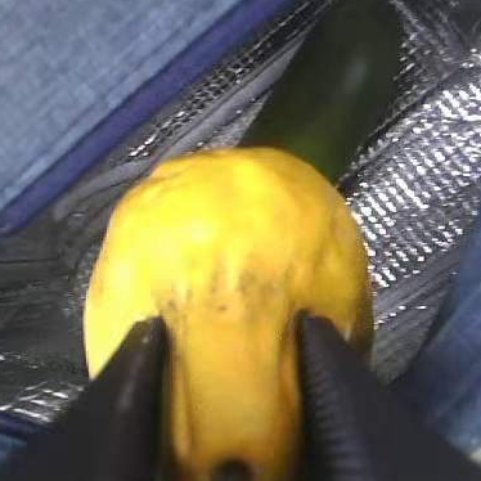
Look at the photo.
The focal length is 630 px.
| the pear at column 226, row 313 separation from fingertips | 0.019 m |
